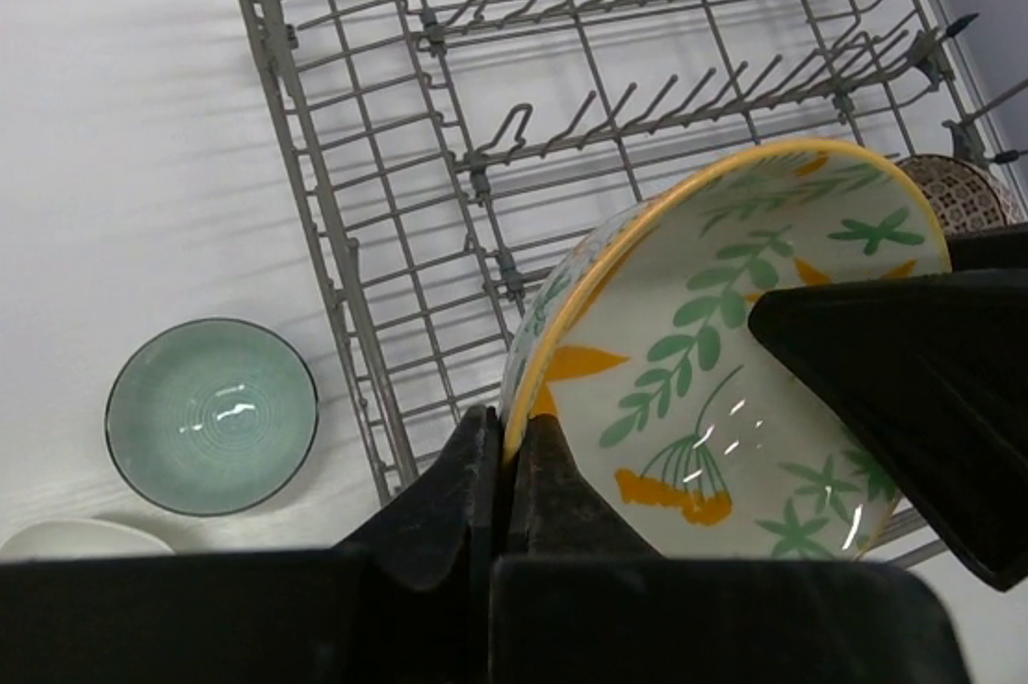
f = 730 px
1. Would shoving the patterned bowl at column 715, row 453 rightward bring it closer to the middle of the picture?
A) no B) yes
A
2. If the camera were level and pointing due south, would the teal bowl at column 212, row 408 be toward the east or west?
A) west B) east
B
